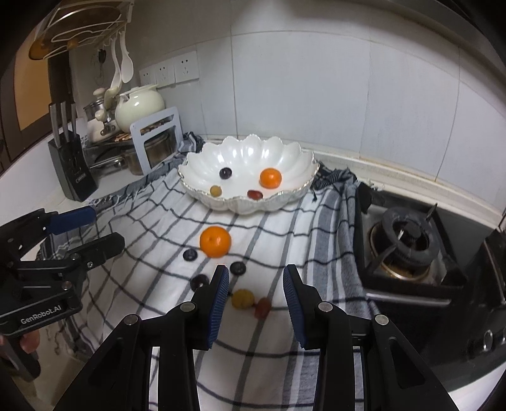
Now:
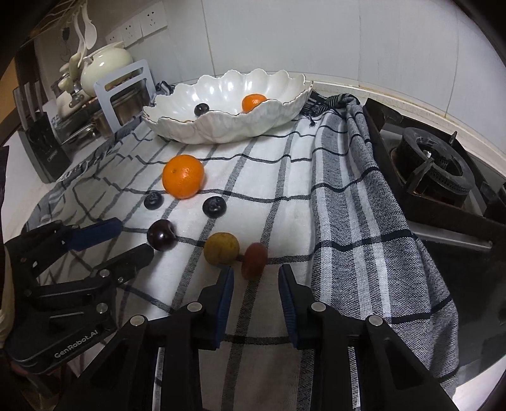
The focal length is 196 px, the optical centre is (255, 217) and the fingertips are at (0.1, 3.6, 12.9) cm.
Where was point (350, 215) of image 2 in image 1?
[328, 282]
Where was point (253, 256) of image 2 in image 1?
[262, 305]
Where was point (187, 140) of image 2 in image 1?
[215, 208]
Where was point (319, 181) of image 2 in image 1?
[311, 257]
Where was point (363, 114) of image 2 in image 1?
[354, 198]
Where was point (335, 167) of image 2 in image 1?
[325, 244]
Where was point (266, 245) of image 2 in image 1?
[271, 298]
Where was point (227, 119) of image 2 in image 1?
[251, 203]
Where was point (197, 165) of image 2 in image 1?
[227, 237]
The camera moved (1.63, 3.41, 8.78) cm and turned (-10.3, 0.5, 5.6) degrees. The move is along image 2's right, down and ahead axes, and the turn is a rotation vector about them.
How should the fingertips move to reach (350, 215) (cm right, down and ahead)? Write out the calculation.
Match in image 1: (328, 282)
Lens distortion: too large to triangulate
Estimated depth ~ 15.5 cm
Right of the camera ~ 8.2 cm
Down from the camera ~ -0.1 cm
Offset = (right, down, depth) - fingertips = (8.2, -0.1, 15.5) - (0.1, 3.6, 12.9) = (8.1, -3.7, 2.6) cm
Between the fingers? no
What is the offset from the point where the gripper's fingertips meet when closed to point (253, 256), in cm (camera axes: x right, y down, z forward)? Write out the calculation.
Match in image 1: (262, 305)
Lens distortion: too large to triangulate
Estimated depth ~ 13.8 cm
Right of the camera = (x - centre x) * depth / focal length = (253 - 255) * 13.8 / 196 = -0.1 cm
Down from the camera = (y - centre y) * depth / focal length = (256 - 217) * 13.8 / 196 = 2.7 cm
Offset = (right, down, depth) - fingertips = (-0.1, 2.7, 13.8) - (0.1, 3.6, 12.9) = (-0.2, -0.9, 0.9) cm
Between the fingers? maybe
